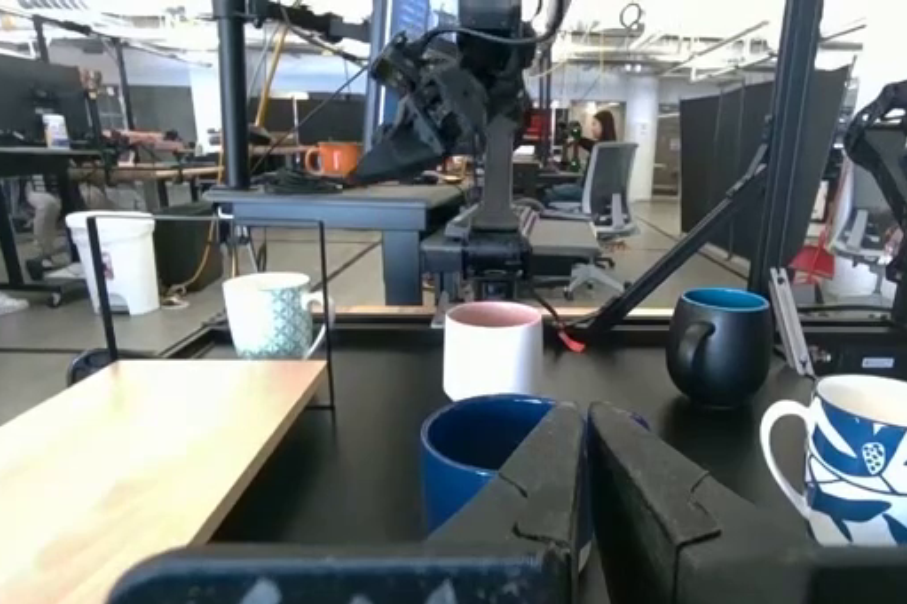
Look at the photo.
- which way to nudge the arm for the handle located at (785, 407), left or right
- right
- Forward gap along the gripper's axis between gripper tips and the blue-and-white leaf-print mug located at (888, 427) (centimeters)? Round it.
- roughly 18 cm
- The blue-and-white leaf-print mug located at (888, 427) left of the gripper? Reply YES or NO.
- NO
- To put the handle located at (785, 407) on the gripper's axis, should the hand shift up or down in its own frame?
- down
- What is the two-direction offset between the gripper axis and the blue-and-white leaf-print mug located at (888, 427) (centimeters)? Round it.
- right: 18 cm, down: 10 cm
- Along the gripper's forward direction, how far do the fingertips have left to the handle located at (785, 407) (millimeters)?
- roughly 241 mm
